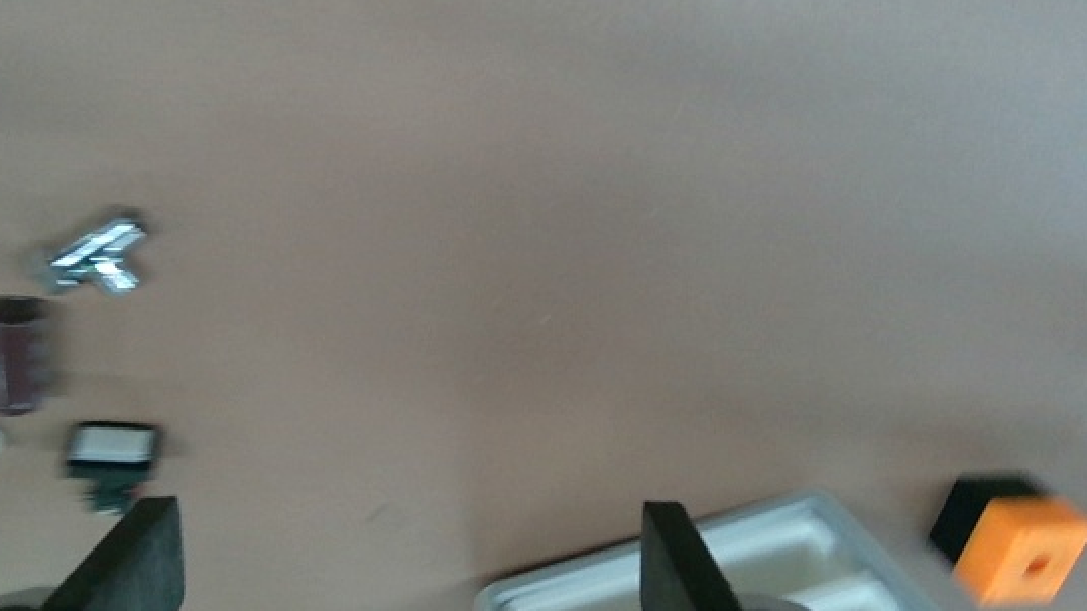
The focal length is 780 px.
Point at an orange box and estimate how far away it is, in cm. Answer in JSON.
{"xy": [1021, 553], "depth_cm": 60.9}
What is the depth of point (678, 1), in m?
0.432
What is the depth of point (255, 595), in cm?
55.6
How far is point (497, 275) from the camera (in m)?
0.482
